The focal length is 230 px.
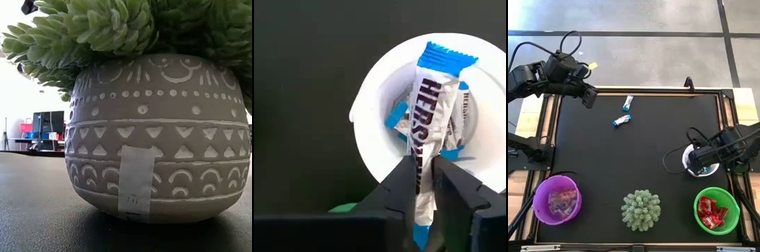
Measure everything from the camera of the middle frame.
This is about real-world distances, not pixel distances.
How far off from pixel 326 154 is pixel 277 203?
4.08 inches

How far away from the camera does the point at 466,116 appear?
27.2cm

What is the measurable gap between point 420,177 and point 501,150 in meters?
0.144

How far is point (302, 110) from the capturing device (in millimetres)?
311

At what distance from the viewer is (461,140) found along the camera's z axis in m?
0.268

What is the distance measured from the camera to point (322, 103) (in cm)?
30.7

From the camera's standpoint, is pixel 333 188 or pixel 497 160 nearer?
pixel 497 160

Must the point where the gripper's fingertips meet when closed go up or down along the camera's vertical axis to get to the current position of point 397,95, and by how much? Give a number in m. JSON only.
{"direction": "up", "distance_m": 0.053}

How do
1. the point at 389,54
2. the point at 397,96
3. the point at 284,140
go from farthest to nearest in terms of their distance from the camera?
the point at 284,140
the point at 397,96
the point at 389,54

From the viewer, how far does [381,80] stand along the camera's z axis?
199mm

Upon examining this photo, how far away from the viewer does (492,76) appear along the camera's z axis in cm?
19.9

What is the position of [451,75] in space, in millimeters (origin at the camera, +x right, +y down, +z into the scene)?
(28, -20, 85)

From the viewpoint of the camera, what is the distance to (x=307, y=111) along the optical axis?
0.311 meters

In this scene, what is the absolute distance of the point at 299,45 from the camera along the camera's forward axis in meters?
0.296

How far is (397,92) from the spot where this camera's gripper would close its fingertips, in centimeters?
15.6

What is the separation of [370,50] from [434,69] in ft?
0.720

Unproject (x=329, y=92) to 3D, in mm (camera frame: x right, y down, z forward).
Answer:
(-65, -43, 304)

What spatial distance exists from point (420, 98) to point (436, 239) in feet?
0.956

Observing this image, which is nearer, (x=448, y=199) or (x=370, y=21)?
(x=448, y=199)

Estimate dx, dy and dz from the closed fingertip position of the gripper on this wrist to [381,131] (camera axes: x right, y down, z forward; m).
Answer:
(-0.021, -0.012, 0.130)

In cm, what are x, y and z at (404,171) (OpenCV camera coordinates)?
(0.9, 1.7, 8.3)

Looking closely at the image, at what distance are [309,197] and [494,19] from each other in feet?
1.131

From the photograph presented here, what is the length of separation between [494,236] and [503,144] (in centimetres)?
18.5

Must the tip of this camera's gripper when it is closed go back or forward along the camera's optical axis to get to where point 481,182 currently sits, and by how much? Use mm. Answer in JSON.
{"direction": "back", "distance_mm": 35}

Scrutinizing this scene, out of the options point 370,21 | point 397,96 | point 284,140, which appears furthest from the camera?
point 284,140

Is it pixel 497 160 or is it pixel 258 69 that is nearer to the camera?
pixel 497 160

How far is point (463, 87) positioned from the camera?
0.828ft
